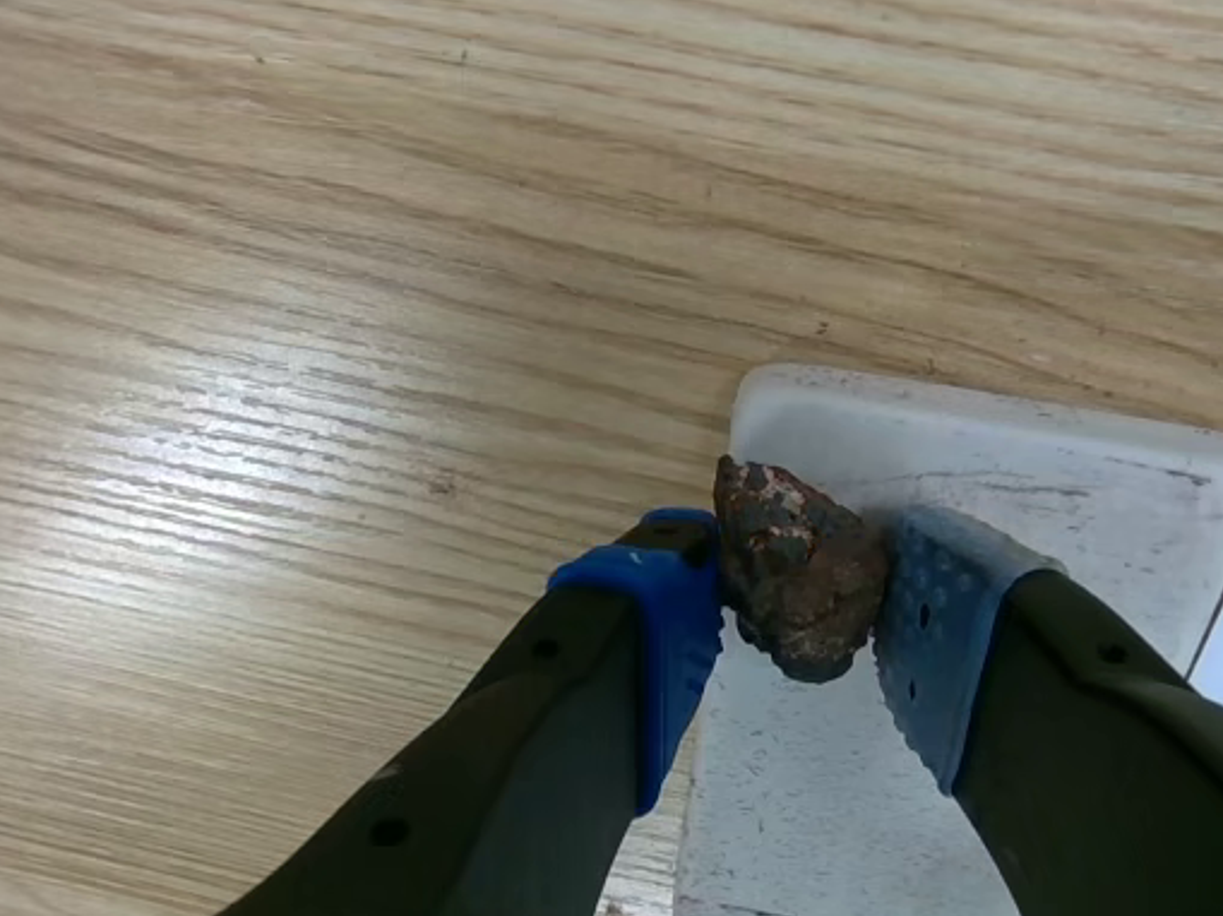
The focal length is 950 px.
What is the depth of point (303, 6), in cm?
11.0
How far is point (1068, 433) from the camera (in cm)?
10.9
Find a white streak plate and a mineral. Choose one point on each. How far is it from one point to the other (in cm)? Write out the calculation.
White streak plate: at (1072, 503), depth ~ 11.0 cm
Mineral: at (796, 568), depth ~ 12.7 cm
Gap in the image plane ~ 3.2 cm
Depth gap = 12.7 - 11.0 = 1.7 cm
Distance = sqrt(gap in the image plane**2 + depth gap**2) = sqrt(3.2**2 + 1.7**2) = 3.6 cm
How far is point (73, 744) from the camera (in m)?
0.18
